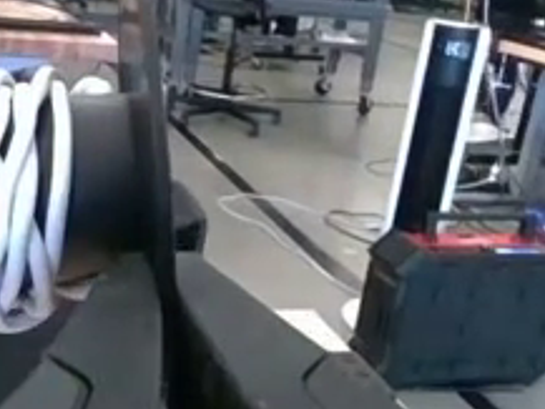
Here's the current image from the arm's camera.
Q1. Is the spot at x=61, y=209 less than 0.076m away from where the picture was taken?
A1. no

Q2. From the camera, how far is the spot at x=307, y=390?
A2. 0.07m

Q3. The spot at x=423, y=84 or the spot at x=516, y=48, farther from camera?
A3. the spot at x=516, y=48

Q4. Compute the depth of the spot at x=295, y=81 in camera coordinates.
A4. 5.38m

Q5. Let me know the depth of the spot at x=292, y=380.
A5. 0.07m

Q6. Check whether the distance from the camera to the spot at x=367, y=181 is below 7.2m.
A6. yes

